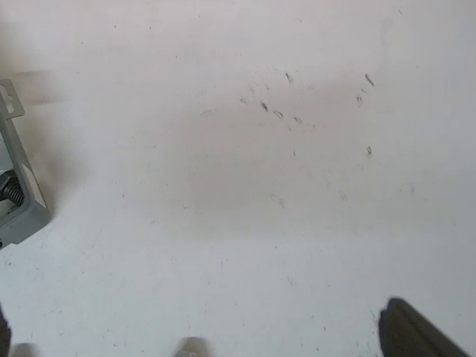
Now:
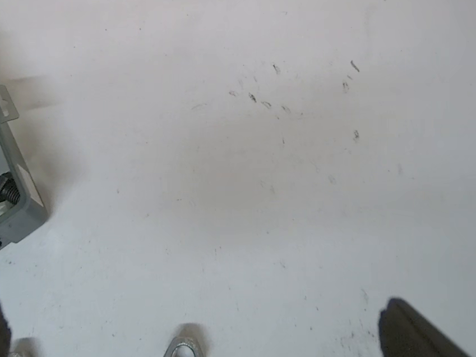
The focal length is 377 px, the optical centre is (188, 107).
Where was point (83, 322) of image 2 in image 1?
[84, 330]
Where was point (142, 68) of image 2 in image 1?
[151, 69]
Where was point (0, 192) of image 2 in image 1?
[2, 190]
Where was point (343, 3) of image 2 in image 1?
[359, 13]
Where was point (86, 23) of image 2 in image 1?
[95, 19]
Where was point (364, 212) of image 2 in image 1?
[375, 231]
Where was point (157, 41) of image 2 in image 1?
[168, 41]
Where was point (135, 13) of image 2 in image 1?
[145, 11]
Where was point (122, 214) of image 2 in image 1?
[127, 220]
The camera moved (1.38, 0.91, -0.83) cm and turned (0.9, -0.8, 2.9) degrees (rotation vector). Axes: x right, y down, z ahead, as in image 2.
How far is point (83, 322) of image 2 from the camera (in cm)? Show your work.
In image 1: (84, 330)
Lens distortion: small, but non-square pixels can throw off triangulation
Estimated depth ≈ 27.5 cm
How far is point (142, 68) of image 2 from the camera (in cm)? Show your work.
In image 1: (151, 69)
Lens distortion: small
Without the rotation = (151, 69) rotated by (-0.9, 0.8, -2.9) degrees = (155, 77)
Parallax in x = 155 − 142 = 13 px
Pixels from centre = 155 − 188 = -33 px
Depth = (focal length × move right − pixels from centre × move ahead) / parallax = (377 × 1.38 − (-33) × (-0.83)) / 13 = (520.26 − 27.39) / 13 = 492.87 / 13 = 37.9 cm
